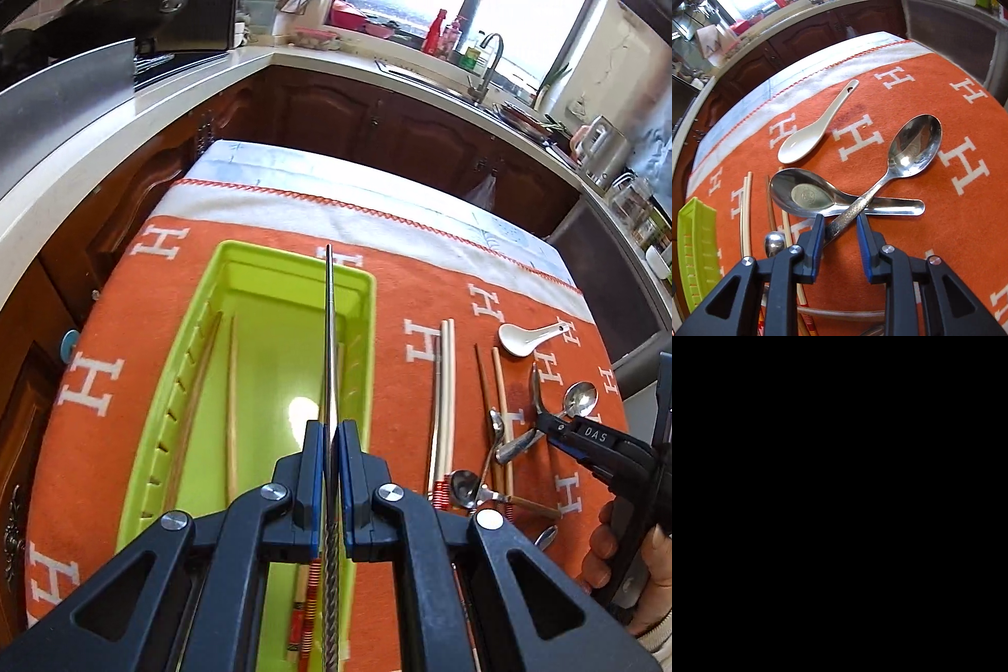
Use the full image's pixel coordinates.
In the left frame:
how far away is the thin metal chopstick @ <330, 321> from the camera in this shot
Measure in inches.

The thin metal chopstick @ <330, 321> appears at a camera distance of 6.6 in.

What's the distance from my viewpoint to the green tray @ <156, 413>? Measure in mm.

Looking through the camera, the green tray @ <156, 413> is about 141 mm away.

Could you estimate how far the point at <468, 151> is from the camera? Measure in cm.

Looking through the camera, the point at <468, 151> is about 80.4 cm away.

